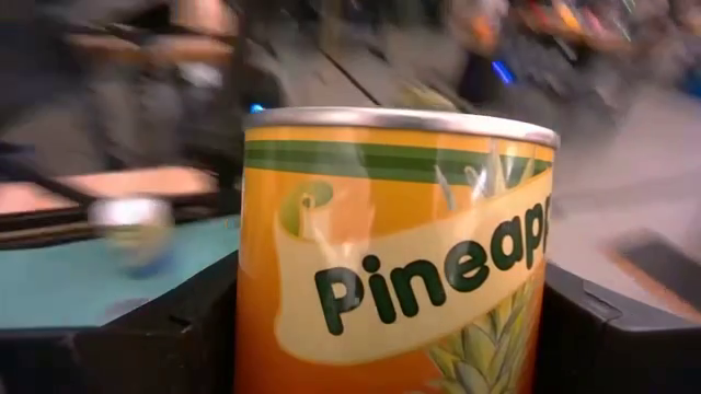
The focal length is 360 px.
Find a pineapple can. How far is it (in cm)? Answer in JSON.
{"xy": [395, 252], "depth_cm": 5.9}
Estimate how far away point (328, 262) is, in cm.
6.0
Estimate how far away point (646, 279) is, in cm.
158.6
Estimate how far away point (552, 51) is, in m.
2.96
